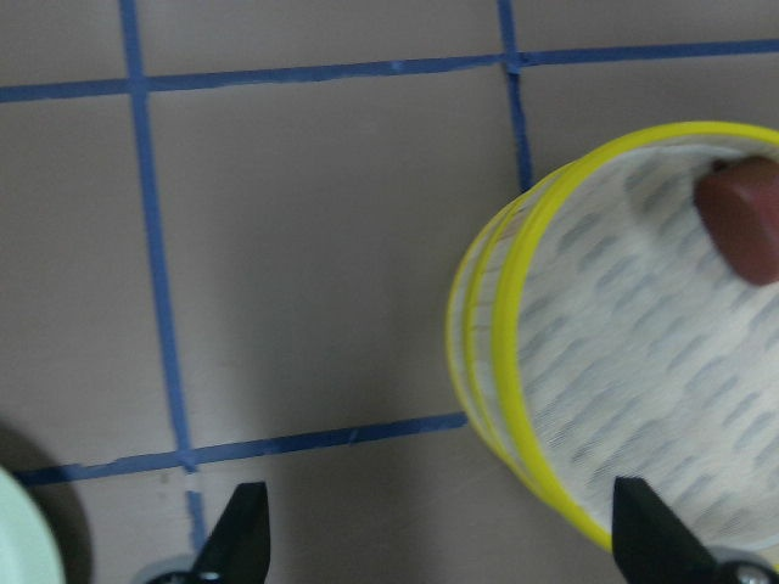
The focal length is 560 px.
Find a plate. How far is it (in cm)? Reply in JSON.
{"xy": [23, 535], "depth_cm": 35.2}
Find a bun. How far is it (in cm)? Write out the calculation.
Position in the image: (745, 220)
Edge pixels: (736, 161), (736, 273)
Size in pixels = 273 - 161 = 112 px
Actual size ≈ 6.9 cm
Depth = focal length * actual size / size in pixels = 560 * 6.9 / 112 = 34.5 cm
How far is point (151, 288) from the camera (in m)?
0.384
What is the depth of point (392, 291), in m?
0.391
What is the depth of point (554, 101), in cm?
39.2
